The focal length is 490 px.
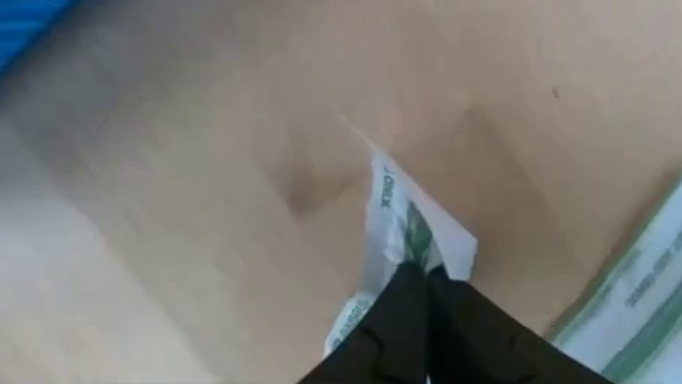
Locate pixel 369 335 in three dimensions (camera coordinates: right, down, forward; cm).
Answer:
(0.4, 2.1, 7.2)

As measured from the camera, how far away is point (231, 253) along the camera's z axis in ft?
0.397

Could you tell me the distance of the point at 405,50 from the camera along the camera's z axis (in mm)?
101

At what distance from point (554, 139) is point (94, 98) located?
0.104 m

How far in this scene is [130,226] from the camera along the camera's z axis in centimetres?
12.6

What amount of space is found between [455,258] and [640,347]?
0.152 feet

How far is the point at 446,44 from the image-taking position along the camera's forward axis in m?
0.099

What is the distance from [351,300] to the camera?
0.381ft

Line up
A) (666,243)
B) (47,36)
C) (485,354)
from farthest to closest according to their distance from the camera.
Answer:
(47,36) > (666,243) > (485,354)

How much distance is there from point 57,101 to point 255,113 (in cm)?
4.9

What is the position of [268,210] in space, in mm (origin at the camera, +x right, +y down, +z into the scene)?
(-17, 4, 116)

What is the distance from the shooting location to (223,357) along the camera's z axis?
0.128 meters

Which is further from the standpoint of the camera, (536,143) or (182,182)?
(182,182)

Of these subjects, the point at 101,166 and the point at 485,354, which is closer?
the point at 485,354

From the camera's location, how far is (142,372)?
0.135m

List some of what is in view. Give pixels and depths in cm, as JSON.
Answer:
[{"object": "packet", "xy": [398, 244], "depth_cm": 11.0}]

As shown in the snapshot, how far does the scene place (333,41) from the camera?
0.341ft

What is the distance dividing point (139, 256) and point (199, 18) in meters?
0.060
